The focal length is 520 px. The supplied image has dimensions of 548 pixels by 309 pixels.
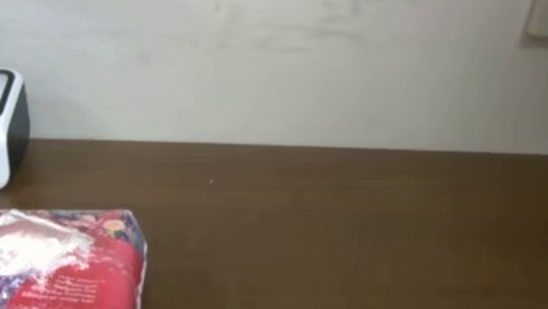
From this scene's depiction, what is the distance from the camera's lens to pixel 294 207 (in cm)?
50.3

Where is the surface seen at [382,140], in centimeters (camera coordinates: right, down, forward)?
(13.2, -1.6, 65.3)

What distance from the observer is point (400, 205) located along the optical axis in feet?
1.716

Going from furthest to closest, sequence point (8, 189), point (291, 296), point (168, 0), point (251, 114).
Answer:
point (251, 114) > point (168, 0) > point (8, 189) > point (291, 296)

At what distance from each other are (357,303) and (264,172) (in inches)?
8.81

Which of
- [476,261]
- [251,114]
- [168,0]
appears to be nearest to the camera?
[476,261]

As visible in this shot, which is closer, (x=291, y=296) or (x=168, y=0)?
(x=291, y=296)

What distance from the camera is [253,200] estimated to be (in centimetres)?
50.6

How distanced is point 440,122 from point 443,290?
0.965 feet

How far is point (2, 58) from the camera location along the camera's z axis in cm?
57.5

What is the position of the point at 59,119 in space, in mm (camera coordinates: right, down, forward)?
(-257, -42, 609)

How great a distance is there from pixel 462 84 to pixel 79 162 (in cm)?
44.8

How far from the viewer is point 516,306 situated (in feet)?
1.283

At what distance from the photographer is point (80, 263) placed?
0.296 meters

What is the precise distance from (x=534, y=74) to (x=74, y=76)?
531 mm

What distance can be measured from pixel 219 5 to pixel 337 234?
281 mm

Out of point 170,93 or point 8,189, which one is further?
point 170,93

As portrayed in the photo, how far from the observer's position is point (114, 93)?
1.974 ft

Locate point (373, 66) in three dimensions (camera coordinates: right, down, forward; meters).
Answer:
(0.112, -0.099, 0.615)

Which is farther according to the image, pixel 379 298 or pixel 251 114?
pixel 251 114

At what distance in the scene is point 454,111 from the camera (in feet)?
2.117

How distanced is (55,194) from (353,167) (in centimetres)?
32.2

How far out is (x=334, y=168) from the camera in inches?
23.30
